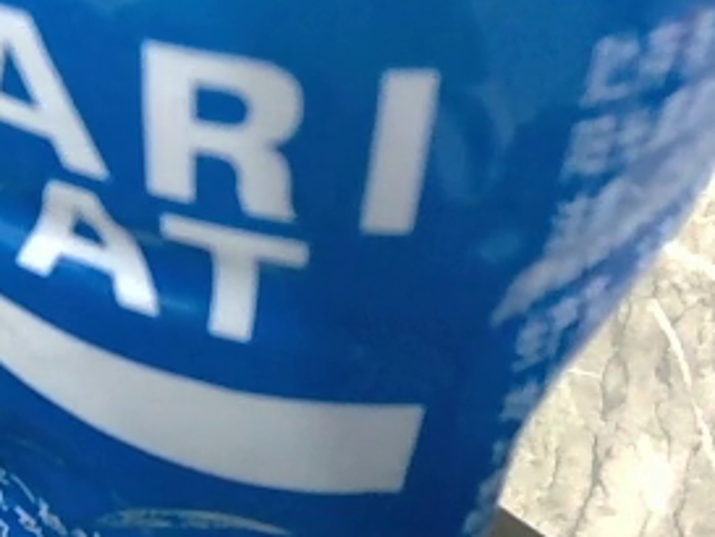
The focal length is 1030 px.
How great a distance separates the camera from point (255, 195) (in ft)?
0.139

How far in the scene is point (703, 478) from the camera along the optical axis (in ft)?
0.774

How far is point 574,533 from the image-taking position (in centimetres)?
23.8

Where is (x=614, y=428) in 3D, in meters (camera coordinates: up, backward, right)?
(-0.036, -0.237, 0.056)

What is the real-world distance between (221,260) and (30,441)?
0.020 m

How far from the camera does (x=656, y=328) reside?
236 millimetres

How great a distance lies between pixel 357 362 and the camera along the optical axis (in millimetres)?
49

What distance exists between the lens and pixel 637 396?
23.6 centimetres

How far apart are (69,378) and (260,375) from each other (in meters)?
0.010

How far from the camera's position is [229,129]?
40mm

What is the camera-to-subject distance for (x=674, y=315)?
23.5 centimetres

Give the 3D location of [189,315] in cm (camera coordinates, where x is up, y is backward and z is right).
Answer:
(-0.2, -4.6, -0.8)

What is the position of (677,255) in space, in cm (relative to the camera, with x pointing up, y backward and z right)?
(0.3, -23.5, 6.9)

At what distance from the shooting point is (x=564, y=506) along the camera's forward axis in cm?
23.8
